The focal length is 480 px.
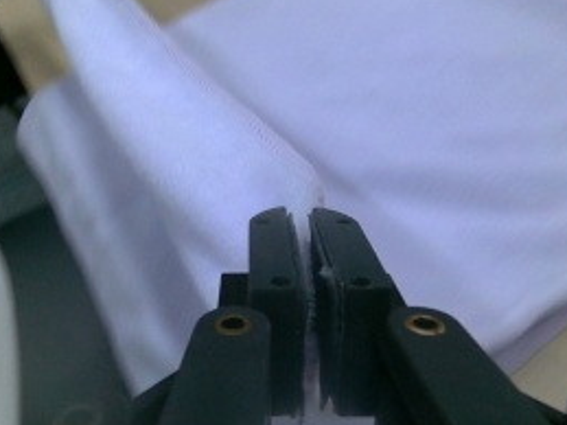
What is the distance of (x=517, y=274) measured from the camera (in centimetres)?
21.3

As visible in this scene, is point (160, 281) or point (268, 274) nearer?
point (268, 274)

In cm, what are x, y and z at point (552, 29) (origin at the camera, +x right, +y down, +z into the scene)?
(17.8, -12.1, 32.5)

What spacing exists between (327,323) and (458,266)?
0.512 feet

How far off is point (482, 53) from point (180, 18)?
0.256 meters

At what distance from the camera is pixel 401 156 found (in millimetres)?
271

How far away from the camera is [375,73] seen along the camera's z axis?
1.082 ft

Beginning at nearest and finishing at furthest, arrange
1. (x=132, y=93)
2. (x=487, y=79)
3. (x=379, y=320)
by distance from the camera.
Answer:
(x=379, y=320) → (x=132, y=93) → (x=487, y=79)

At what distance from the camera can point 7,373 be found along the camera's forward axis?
10.05 inches

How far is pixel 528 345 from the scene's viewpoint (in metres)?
0.199

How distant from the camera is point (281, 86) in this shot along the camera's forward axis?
0.339 meters

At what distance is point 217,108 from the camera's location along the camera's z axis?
17.9 centimetres

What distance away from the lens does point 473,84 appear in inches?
11.97

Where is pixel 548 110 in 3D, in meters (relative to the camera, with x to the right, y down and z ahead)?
(0.150, -0.058, 0.279)

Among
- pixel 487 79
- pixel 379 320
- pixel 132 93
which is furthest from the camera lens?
pixel 487 79

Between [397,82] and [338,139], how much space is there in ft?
0.211

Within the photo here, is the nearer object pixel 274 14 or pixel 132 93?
pixel 132 93

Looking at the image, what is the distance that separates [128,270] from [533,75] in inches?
10.50

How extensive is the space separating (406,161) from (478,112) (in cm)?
5.9

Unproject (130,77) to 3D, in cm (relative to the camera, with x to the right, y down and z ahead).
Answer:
(-6.8, -6.0, 20.9)

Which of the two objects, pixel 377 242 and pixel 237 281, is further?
pixel 377 242

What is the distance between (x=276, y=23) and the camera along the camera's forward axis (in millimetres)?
393

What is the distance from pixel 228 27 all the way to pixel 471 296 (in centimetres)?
30.1
